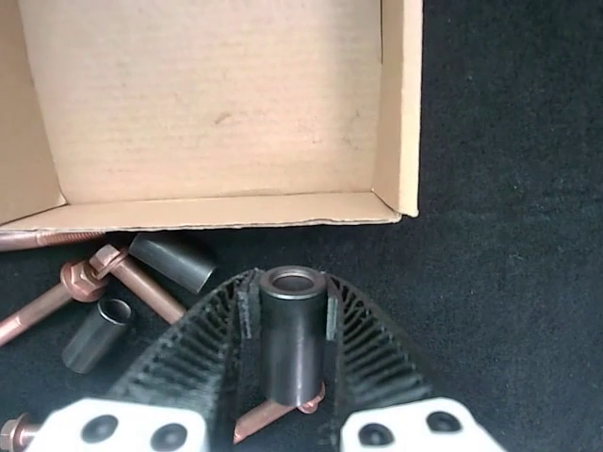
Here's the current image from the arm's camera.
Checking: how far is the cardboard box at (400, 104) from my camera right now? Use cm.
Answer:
13.5 cm
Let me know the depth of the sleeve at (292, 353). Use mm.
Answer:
121 mm
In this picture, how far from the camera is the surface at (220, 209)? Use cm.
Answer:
16.1 cm
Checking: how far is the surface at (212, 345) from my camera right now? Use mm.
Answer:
98 mm
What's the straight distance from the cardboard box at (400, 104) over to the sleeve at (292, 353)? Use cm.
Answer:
8.3 cm
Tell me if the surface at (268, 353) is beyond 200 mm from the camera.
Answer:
no
